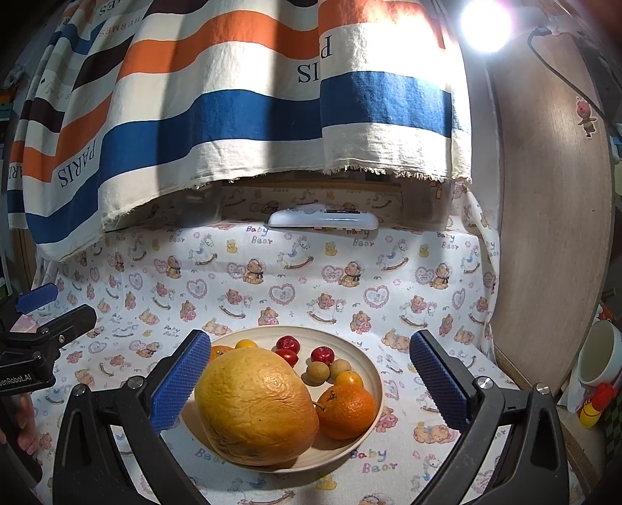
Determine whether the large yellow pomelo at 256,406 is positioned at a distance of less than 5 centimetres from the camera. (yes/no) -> No.
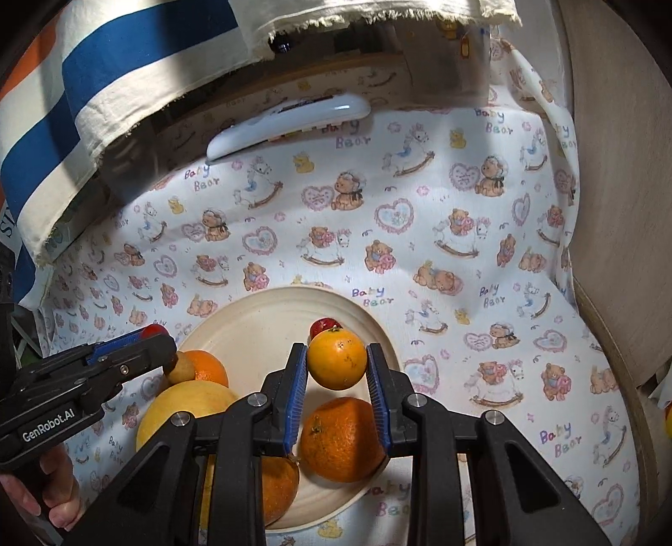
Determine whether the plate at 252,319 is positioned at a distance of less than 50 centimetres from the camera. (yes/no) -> Yes.
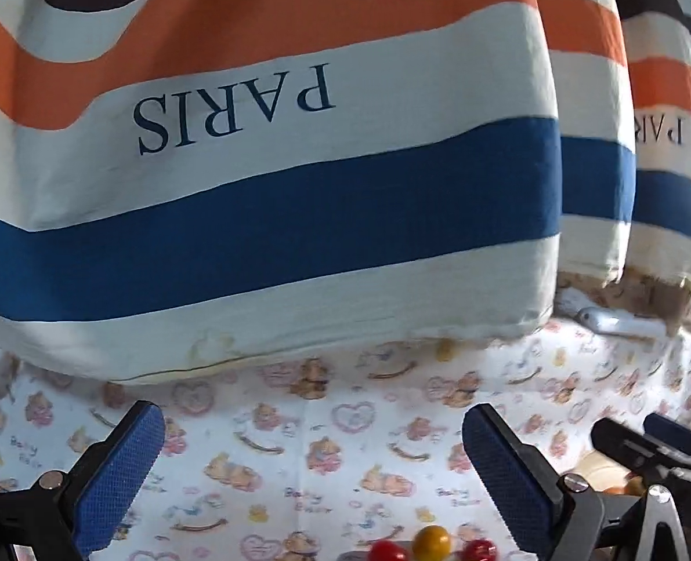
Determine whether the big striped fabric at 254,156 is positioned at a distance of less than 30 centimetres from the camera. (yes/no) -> Yes.
